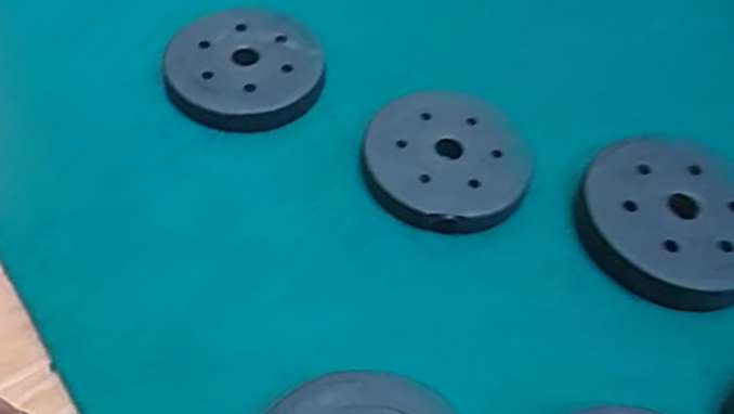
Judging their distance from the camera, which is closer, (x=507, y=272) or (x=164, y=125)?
(x=507, y=272)

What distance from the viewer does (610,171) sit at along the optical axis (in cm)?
75.6

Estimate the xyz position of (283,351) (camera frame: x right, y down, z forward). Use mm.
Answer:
(-73, 126, 638)

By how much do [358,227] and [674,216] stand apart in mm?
313

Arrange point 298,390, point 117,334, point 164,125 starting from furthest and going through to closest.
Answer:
point 164,125 > point 117,334 > point 298,390

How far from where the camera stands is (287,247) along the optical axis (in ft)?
2.280

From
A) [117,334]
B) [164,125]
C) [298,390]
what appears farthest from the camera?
[164,125]

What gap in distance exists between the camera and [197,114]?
2.526 feet

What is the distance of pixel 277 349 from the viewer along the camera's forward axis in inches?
25.15

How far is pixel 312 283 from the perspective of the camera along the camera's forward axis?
67.5 cm

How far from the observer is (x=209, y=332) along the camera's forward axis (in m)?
0.642

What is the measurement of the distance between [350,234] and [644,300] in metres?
0.286

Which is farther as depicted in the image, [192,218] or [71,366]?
[192,218]

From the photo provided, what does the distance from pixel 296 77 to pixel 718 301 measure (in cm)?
47.7

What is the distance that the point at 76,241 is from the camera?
0.701m

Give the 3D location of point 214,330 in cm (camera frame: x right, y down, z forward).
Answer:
(-13.3, 10.8, 64.4)

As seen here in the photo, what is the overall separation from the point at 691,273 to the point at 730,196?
120mm

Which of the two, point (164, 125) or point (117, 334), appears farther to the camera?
point (164, 125)

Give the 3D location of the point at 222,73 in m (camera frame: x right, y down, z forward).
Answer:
(-0.156, -0.144, 0.792)

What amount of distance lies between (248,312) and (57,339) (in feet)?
0.536

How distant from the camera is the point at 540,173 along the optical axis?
2.633ft

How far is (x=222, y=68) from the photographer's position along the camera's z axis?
79.5cm

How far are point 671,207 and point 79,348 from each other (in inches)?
22.52
